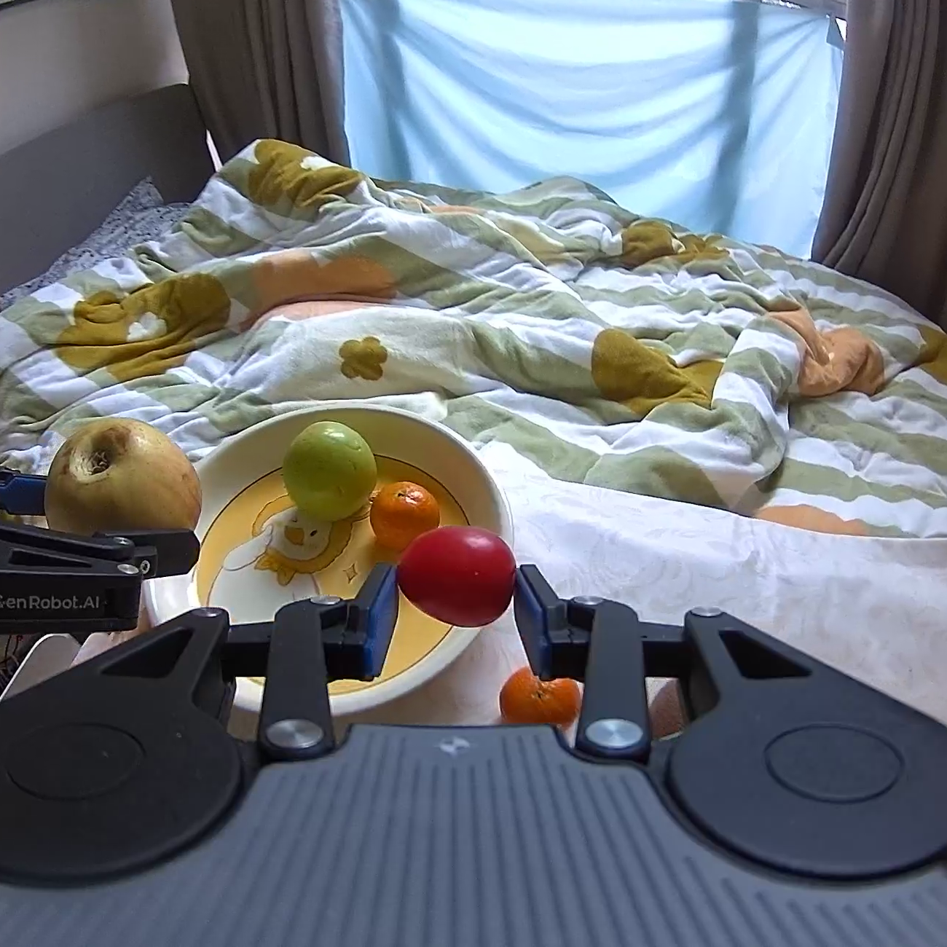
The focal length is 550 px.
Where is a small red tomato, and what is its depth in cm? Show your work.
Location: (454, 573)
Edge pixels: (398, 570), (513, 581)
Apparent size = sqrt((513 - 398)^2 + (581 - 570)^2) = 116 px
Actual size ≈ 3.0 cm
Depth = focal length * actual size / apparent size = 550 * 3.0 / 116 = 14.2 cm
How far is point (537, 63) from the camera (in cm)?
108.9
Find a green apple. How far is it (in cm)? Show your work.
Location: (329, 465)
Edge pixels: (306, 512), (352, 430)
Apparent size = sqrt((352 - 306)^2 + (512 - 430)^2) = 94 px
Actual size ≈ 5.1 cm
Depth = focal length * actual size / apparent size = 550 * 5.1 / 94 = 29.8 cm
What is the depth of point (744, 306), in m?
0.789
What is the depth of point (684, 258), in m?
0.896
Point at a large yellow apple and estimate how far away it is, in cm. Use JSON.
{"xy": [119, 475], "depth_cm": 17.9}
